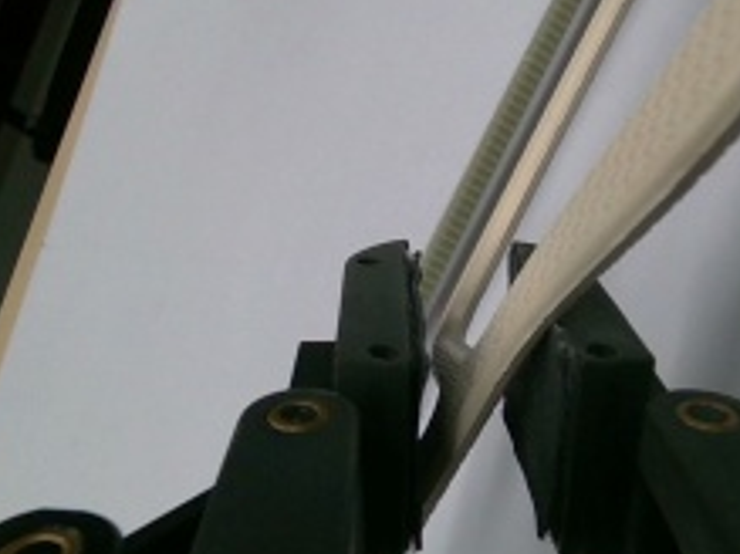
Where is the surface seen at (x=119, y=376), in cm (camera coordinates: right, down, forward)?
(-9.3, 3.7, 27.7)

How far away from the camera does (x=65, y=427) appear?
0.30 metres

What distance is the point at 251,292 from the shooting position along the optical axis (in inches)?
9.09

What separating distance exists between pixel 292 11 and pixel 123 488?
17.7 centimetres

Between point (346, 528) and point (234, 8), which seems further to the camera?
point (234, 8)

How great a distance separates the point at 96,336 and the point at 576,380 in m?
0.26

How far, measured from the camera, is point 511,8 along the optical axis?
0.617 ft

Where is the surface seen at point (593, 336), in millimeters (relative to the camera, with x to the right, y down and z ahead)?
(25, 7, 80)

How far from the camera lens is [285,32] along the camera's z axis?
0.27m

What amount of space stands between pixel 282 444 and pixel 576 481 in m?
0.03

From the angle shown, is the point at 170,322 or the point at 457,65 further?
the point at 170,322

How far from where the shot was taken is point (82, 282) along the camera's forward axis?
1.087 ft

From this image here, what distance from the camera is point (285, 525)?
0.06 m

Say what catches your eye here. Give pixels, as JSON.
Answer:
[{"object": "hanger", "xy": [491, 359]}]

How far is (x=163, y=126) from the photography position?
322 mm

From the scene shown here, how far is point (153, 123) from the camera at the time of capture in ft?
1.08

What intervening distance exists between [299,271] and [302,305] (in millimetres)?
12

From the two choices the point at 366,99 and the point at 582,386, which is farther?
the point at 366,99
